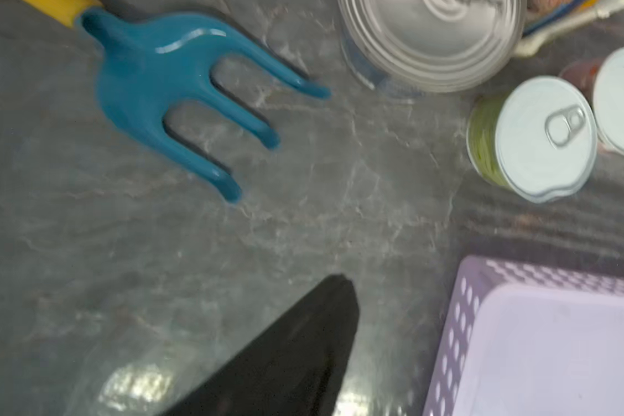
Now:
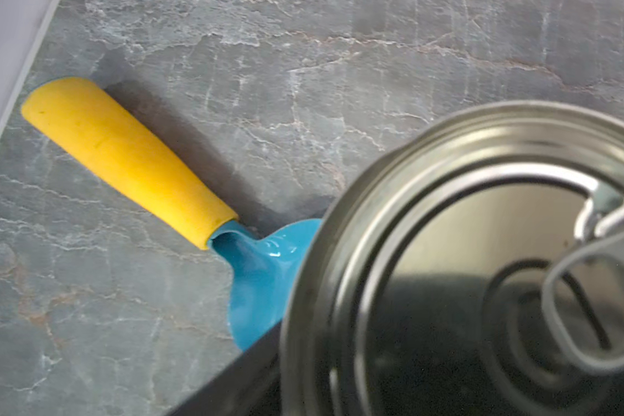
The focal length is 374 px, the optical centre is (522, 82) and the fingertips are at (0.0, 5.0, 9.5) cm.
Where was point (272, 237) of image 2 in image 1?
[145, 24]
